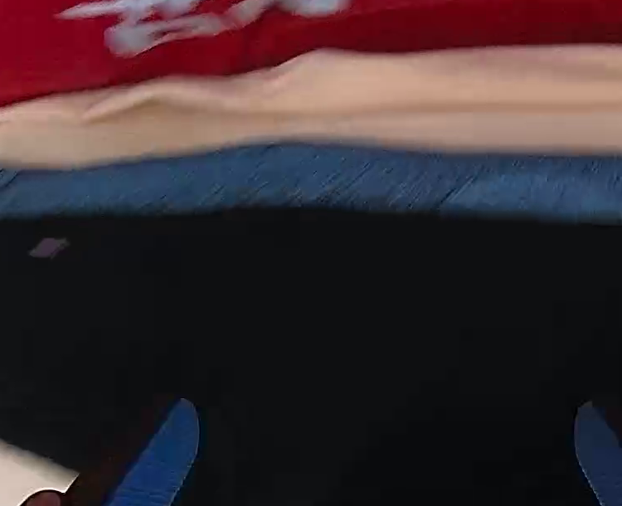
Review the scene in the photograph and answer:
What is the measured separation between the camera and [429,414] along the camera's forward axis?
0.20m

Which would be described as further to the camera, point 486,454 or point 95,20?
point 95,20

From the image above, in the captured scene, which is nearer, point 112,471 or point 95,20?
point 112,471

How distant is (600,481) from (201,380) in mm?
196

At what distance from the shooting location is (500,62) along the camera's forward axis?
242mm

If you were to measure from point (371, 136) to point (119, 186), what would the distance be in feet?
0.47

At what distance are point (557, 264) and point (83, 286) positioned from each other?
0.847 feet

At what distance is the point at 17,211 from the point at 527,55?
33.0 cm

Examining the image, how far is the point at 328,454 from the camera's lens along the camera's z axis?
0.694ft

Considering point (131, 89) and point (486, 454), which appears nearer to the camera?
point (486, 454)

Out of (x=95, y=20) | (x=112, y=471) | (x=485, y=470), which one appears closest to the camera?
(x=112, y=471)

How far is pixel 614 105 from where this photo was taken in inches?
8.68

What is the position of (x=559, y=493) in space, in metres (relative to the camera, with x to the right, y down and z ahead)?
(0.101, 0.102, 0.176)

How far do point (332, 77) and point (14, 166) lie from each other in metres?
0.24

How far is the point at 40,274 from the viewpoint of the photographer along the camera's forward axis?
0.976ft

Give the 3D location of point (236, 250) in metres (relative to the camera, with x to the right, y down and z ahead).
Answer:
(-0.037, -0.002, 0.250)

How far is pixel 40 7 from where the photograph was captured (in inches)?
9.44

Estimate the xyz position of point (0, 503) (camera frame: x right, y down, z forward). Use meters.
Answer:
(-0.230, 0.175, 0.282)

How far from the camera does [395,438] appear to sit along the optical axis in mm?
204

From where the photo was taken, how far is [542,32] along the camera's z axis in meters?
0.23

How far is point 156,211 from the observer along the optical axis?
268mm

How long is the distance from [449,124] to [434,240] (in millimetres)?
72

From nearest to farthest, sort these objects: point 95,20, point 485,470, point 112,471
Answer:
point 112,471, point 485,470, point 95,20
